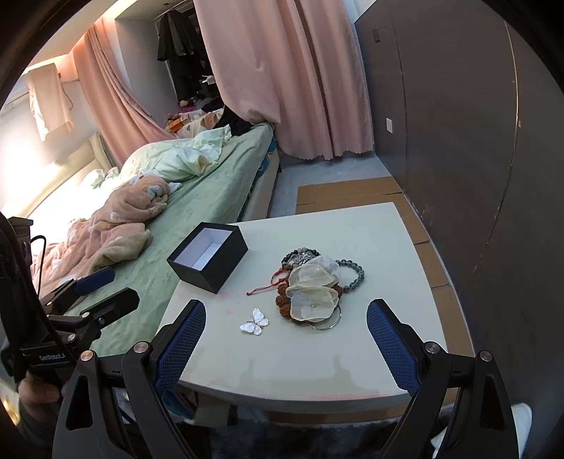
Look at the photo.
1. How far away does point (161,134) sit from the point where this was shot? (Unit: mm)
1580 mm
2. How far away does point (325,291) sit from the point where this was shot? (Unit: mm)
269 mm
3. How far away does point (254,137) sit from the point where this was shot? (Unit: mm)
1181 mm
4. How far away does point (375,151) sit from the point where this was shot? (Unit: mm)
1630 mm
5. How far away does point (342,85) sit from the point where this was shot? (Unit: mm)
1238 mm
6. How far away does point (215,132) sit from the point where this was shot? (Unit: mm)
1138 mm
